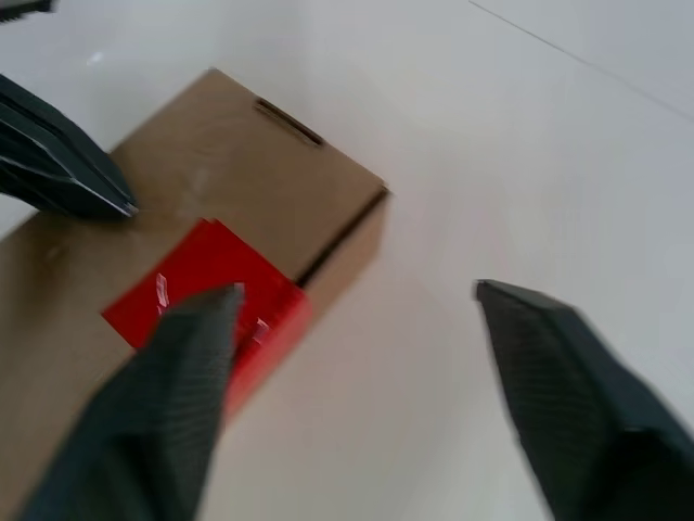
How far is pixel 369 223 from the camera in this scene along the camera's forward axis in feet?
0.506

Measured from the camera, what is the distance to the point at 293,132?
0.522 ft

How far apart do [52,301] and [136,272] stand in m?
0.027

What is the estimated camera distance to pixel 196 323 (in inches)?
2.88

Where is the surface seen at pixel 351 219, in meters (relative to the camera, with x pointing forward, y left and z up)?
(0.145, -0.004, 0.014)

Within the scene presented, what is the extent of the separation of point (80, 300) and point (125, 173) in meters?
0.048

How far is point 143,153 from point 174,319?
10.6 cm

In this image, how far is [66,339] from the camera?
0.130 meters

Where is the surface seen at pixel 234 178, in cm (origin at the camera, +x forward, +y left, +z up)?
(15.3, 3.8, 2.9)

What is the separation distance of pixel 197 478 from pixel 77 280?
99mm

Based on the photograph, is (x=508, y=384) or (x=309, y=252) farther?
(x=309, y=252)

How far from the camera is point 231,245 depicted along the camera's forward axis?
5.57 inches

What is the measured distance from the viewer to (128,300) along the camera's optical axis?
136 mm

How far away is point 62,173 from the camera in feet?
0.429

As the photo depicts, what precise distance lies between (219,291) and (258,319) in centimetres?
4.1

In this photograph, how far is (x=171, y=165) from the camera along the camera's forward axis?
0.156m

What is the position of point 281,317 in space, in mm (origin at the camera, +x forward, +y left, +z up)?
(133, 18, -18)

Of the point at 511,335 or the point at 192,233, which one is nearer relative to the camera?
the point at 511,335

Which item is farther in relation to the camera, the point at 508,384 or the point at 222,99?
the point at 222,99

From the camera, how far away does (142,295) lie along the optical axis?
13.6cm

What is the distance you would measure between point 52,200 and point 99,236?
0.69 inches
